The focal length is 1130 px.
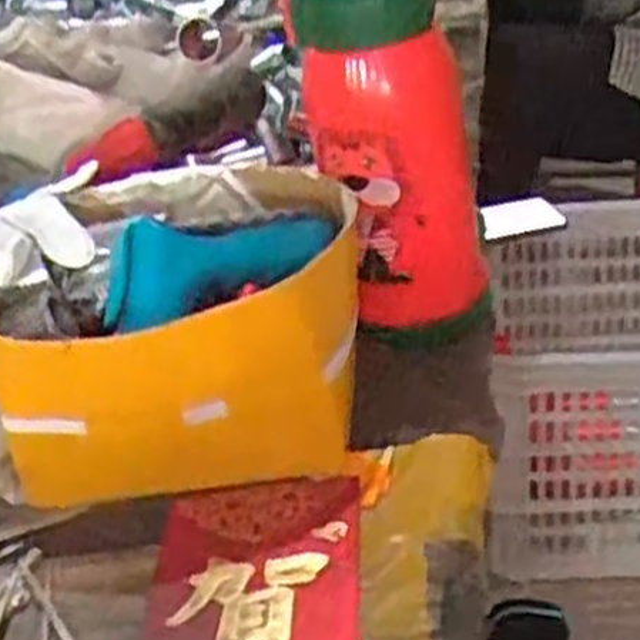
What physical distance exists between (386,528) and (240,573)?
2.55 inches

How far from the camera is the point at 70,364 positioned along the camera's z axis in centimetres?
47.7

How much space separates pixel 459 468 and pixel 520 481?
696 millimetres

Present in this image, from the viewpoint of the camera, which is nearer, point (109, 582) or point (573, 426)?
point (109, 582)

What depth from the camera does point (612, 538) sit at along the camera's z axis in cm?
122.9

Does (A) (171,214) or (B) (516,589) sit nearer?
(A) (171,214)

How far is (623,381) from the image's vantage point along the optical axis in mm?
1121

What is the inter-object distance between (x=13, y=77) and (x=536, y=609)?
517mm

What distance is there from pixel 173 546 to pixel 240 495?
0.040 meters

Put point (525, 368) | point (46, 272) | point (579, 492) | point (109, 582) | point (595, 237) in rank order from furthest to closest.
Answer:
point (595, 237) > point (579, 492) > point (525, 368) > point (46, 272) > point (109, 582)

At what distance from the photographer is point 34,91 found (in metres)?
0.743

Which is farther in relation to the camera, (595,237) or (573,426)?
(595,237)

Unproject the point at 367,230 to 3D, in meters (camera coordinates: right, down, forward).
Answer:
(0.024, -0.046, 0.576)

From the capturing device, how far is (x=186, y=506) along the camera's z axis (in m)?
0.524

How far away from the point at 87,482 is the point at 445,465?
166mm

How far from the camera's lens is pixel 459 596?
44.4cm

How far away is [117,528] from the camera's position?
51.9 cm

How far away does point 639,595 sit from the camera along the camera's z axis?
1.190m

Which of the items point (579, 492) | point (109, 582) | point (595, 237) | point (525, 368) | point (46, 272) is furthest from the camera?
point (595, 237)

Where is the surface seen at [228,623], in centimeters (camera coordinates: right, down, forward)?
(-3.5, 11.9, 44.5)

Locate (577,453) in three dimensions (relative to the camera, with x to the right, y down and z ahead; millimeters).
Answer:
(273, 142, 1188)

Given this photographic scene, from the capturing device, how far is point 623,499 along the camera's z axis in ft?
4.018

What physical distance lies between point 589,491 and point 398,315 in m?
0.673
